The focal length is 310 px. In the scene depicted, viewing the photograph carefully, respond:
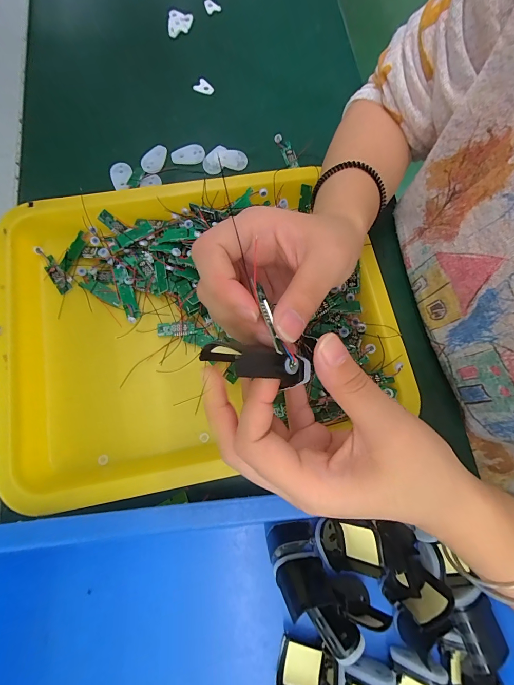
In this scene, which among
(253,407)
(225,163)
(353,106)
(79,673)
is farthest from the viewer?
(225,163)

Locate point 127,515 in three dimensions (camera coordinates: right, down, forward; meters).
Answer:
(-0.091, 0.121, 0.213)

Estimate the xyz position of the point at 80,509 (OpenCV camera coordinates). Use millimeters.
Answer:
(-128, 121, 219)

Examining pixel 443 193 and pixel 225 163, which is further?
pixel 225 163

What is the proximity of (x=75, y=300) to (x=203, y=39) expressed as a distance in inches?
15.14

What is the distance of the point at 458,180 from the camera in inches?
9.27

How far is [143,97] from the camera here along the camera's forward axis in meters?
0.351

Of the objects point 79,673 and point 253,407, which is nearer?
point 253,407

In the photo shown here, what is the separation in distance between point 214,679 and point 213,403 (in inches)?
8.86

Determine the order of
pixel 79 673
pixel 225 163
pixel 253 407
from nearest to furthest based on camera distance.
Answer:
pixel 253 407, pixel 79 673, pixel 225 163

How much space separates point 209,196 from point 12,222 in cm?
17.8

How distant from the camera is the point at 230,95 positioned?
0.360m

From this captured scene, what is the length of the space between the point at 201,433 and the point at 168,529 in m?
0.073

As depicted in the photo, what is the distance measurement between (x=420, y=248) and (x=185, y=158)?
259mm

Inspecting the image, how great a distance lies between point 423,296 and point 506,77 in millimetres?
152

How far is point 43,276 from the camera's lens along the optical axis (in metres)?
0.284

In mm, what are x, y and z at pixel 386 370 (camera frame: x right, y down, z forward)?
(109, 23, 266)

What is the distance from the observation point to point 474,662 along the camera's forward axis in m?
0.217

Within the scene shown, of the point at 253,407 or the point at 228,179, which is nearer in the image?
the point at 253,407

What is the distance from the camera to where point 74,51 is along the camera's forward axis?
35.7cm

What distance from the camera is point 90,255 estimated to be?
0.931 ft

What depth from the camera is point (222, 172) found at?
33.2 cm

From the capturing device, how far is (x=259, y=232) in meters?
0.151
